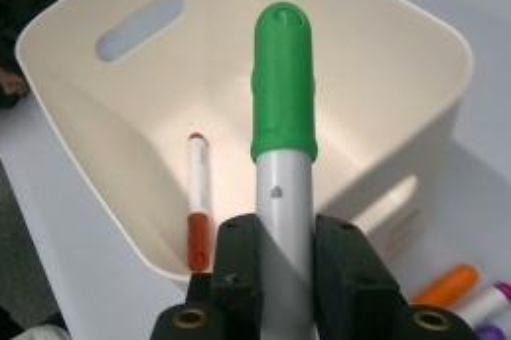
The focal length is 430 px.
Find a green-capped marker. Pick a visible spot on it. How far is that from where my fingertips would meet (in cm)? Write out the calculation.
Where the fingertips would meet: at (276, 242), depth ≈ 11.2 cm
Green-capped marker: at (281, 76), depth ≈ 11.6 cm
Forward = object depth - fingertip depth = 11.6 - 11.2 = 0.4 cm
Right of the fingertips ≈ 0.2 cm
Down from the fingertips ≈ -4.5 cm
Total distance = √(forward² + right² + down²) = √(0.4² + 0.2² + (-4.5)²) = 4.5 cm
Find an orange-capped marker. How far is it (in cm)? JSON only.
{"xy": [450, 287], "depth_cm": 27.3}
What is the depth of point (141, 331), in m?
0.327
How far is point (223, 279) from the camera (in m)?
0.075
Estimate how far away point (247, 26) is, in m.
0.373
